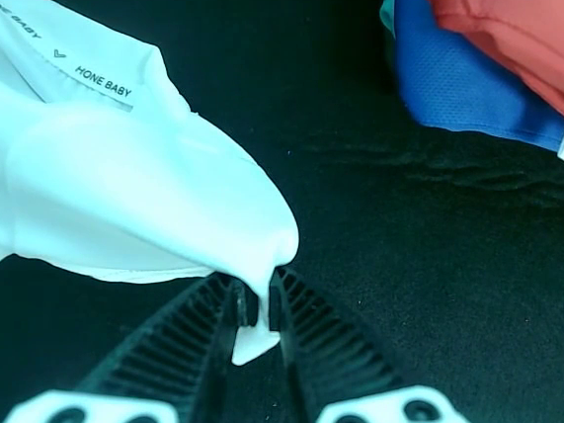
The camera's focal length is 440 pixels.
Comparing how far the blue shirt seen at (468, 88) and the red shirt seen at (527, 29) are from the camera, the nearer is the red shirt.
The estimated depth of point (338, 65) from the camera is 0.224 m.
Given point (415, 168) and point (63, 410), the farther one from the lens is point (415, 168).
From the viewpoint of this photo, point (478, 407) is 0.227 m away.
